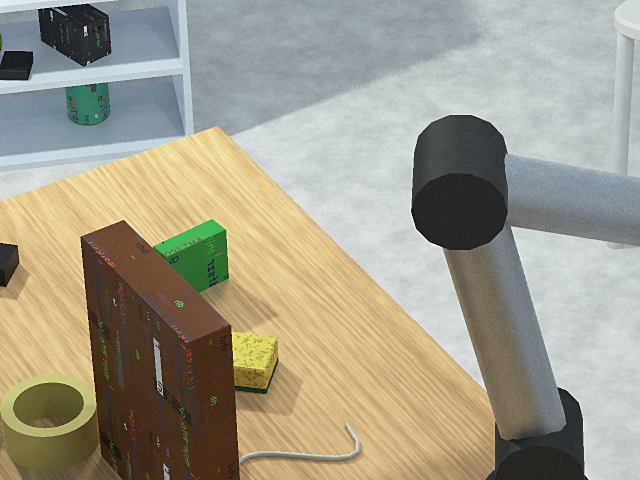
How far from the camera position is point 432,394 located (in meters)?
2.940

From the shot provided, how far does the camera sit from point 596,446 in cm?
415.4

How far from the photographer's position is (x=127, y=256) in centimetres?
266.5

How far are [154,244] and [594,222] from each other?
74.1 cm

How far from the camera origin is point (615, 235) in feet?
8.610

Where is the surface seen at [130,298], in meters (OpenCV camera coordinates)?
(-0.187, 0.058, 2.634)

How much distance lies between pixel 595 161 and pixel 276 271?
174.1 centimetres

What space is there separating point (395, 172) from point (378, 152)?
7.0 centimetres

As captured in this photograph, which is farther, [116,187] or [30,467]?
[116,187]

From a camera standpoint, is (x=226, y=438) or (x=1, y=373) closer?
(x=226, y=438)

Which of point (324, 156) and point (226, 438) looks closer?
point (226, 438)

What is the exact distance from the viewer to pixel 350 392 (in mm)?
2946

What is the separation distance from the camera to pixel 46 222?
321.4 cm

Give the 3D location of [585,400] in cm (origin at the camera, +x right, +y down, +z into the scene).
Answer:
(42.2, 25.5, 424.3)

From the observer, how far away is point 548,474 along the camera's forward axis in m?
2.676

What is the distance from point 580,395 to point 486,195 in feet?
5.971

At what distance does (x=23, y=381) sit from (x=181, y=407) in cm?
33.7

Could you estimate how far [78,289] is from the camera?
310.7cm

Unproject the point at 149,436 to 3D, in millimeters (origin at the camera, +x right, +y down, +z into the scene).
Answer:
(-174, 200, 2723)

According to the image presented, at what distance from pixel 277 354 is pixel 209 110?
1.990 metres

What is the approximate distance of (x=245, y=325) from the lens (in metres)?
3.046

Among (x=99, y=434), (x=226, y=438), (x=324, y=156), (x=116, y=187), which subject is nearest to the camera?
(x=226, y=438)

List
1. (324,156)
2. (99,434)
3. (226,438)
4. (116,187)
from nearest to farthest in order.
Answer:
(226,438), (99,434), (116,187), (324,156)
